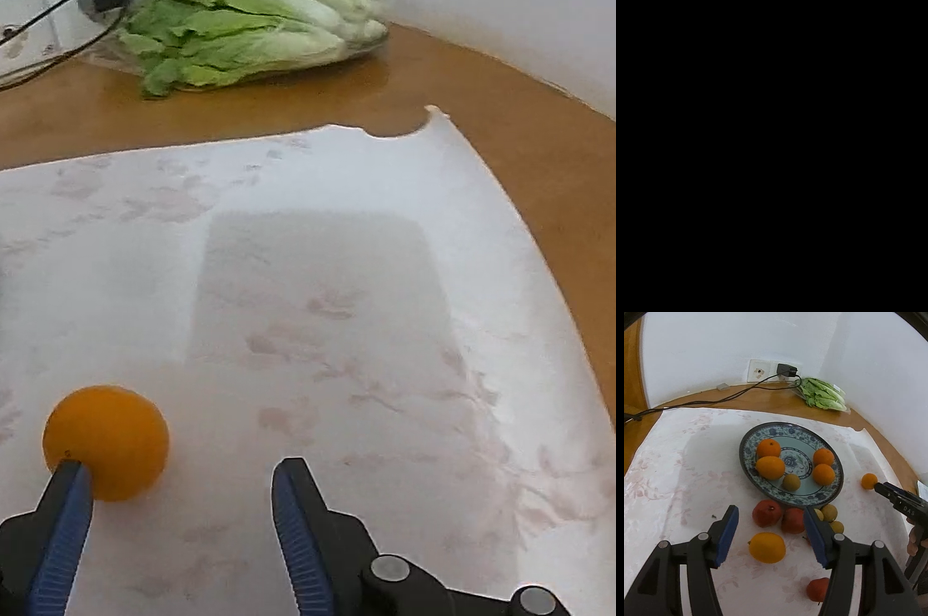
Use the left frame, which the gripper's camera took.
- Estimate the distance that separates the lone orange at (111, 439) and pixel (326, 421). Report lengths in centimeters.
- 6.5cm.
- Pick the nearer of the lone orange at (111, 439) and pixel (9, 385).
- The lone orange at (111, 439).
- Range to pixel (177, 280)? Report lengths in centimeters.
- 20.1cm.
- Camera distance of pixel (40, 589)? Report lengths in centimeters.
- 6.5cm.
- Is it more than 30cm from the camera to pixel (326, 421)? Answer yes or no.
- No.
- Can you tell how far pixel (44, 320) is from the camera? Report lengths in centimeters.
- 18.6cm.
